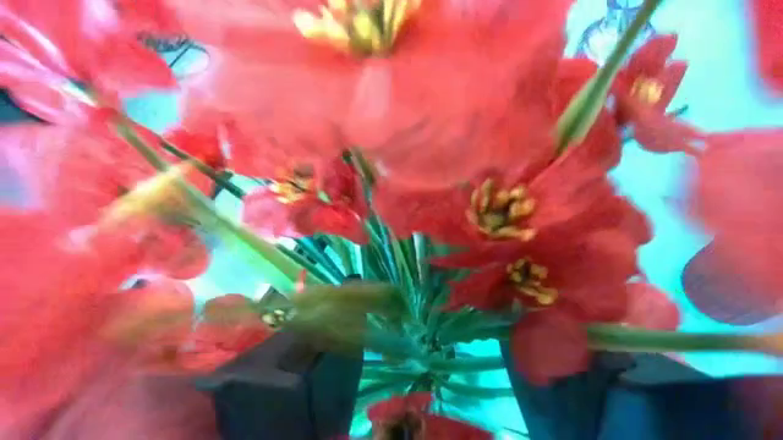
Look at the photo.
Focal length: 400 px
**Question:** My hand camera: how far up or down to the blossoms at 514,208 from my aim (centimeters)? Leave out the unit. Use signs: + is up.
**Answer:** +3.2

